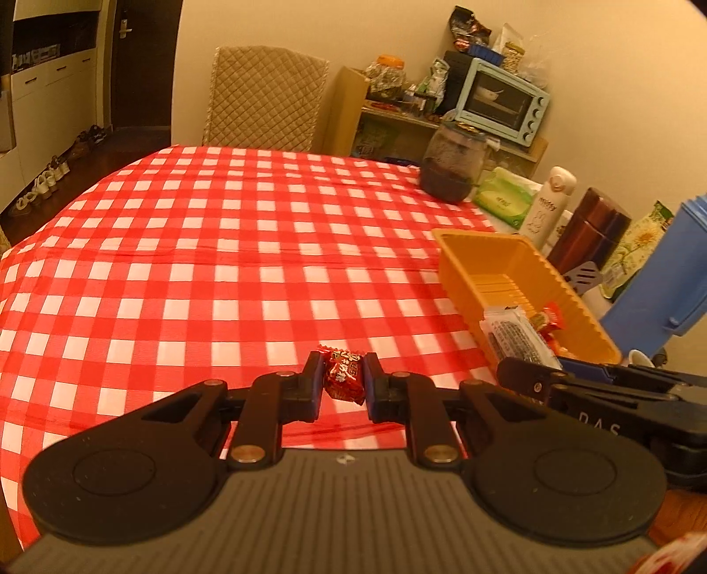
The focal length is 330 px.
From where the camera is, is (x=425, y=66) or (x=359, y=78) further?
(x=425, y=66)

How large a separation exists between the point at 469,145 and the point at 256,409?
2.120 feet

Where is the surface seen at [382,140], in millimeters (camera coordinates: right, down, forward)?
(179, -645, 1439)

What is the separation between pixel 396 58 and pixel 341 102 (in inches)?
11.70

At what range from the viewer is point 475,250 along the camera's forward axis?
0.456m

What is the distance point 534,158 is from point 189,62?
1573 millimetres

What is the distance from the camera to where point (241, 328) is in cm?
31.6

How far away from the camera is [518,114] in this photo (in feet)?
3.839

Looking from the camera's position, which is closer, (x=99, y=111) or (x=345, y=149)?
(x=345, y=149)

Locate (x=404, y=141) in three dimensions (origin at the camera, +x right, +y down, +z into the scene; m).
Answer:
(0.285, -0.656, 1.464)

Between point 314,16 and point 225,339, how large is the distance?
133.4cm

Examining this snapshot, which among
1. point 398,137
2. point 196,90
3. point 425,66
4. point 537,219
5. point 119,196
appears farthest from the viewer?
point 398,137

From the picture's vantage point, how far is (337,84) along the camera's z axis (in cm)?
121.9

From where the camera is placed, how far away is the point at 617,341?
15.08 inches

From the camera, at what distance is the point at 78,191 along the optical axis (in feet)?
5.215

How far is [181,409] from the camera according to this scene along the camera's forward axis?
8.0cm

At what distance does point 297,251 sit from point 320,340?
13.9cm

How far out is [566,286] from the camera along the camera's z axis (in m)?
0.413

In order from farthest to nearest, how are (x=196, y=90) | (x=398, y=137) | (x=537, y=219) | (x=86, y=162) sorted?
(x=86, y=162)
(x=398, y=137)
(x=196, y=90)
(x=537, y=219)

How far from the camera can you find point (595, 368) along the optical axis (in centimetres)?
14.9

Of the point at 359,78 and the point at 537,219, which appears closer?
the point at 537,219

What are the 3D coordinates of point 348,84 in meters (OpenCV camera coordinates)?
(0.015, -0.733, 1.095)

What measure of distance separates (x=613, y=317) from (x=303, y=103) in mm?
1156
